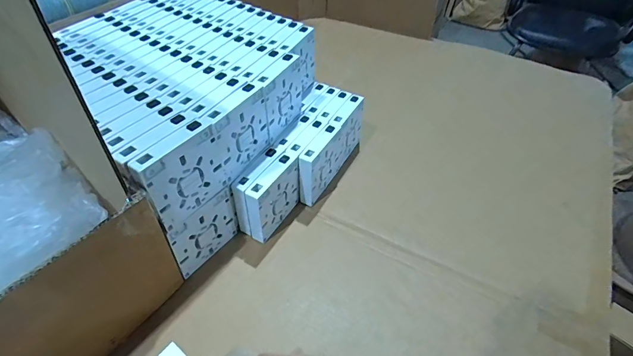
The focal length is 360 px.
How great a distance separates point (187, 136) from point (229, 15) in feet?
0.976

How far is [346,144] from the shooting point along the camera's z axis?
56.8cm

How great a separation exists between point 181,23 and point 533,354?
0.611m

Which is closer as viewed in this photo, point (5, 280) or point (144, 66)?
point (5, 280)

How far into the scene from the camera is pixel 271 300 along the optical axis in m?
0.413

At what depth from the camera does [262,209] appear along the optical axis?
1.430 ft

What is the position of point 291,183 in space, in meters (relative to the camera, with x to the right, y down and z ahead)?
(-0.034, 0.008, 0.484)

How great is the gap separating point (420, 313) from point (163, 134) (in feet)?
1.092

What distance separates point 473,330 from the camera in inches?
15.61

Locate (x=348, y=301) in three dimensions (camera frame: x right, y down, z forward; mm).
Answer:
(36, 141, 415)

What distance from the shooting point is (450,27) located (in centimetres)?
250.1

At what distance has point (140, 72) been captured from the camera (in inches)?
17.08

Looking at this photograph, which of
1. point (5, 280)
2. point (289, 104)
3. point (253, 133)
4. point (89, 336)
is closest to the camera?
point (5, 280)

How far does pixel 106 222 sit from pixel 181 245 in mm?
112

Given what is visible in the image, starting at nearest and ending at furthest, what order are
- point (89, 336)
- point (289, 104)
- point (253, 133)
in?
point (89, 336)
point (253, 133)
point (289, 104)

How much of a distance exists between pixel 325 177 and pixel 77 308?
324mm

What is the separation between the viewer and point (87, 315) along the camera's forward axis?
0.326 meters

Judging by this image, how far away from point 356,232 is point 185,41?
0.347 metres

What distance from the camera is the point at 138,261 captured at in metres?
0.345

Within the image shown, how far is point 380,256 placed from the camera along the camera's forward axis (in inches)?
18.09

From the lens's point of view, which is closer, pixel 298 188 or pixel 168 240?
pixel 168 240

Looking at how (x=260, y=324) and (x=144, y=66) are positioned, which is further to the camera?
(x=144, y=66)

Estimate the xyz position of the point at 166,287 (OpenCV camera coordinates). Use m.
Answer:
(-0.167, 0.122, 0.405)
